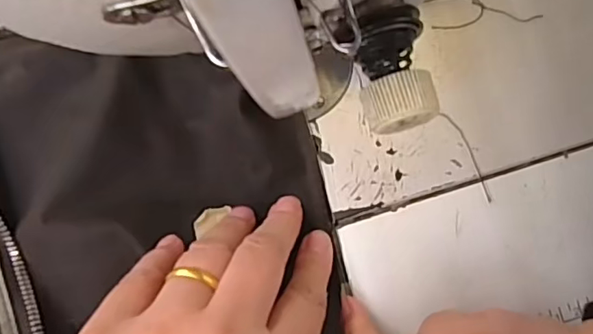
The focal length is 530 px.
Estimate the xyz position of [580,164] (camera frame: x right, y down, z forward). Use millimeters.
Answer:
(144, -1, 247)

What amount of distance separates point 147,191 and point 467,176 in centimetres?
15.4

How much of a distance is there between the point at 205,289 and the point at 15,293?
10.7 centimetres

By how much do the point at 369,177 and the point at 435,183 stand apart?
0.111 ft

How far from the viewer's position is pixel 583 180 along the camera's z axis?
0.245 meters

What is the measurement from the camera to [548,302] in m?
0.242

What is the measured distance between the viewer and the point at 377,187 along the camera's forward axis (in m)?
0.262

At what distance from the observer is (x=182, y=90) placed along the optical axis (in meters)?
0.266

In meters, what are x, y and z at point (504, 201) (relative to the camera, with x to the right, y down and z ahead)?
(0.105, 0.017, 0.250)

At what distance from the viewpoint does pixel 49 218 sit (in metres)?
0.255

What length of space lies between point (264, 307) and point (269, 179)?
77 mm

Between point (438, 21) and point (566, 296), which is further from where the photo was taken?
point (438, 21)

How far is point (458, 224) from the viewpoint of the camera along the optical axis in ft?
0.832

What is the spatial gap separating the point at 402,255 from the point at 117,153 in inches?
5.55

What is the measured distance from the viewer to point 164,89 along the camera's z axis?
0.265 meters

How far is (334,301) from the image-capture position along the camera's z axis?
249 mm

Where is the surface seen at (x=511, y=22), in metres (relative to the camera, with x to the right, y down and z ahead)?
(0.111, -0.074, 0.260)

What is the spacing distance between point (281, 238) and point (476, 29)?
14.6 centimetres

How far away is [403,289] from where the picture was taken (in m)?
0.252
